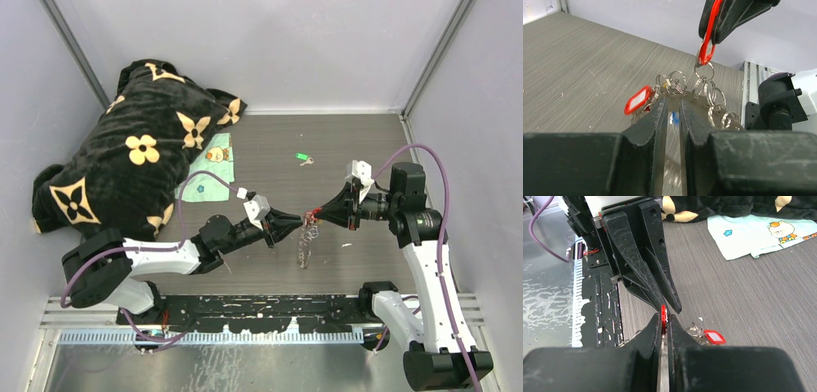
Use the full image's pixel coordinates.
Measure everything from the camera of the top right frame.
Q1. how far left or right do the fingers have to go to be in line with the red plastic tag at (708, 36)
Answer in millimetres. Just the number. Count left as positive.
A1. -25

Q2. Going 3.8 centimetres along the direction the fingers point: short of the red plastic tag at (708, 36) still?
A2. No

